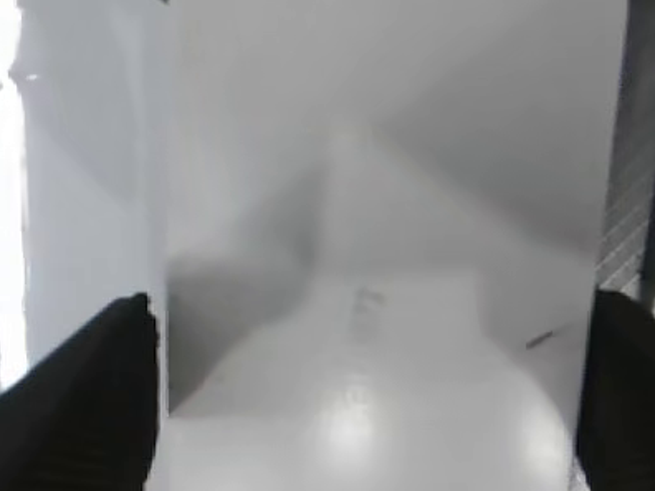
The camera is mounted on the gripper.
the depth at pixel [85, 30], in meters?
0.151 m.
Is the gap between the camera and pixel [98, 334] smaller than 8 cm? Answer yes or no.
No.
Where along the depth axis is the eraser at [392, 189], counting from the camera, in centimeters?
10.7 cm.
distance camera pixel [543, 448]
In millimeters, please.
117 mm.
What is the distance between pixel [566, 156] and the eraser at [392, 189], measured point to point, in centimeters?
2.3 cm.
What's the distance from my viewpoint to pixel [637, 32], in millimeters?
129 mm.
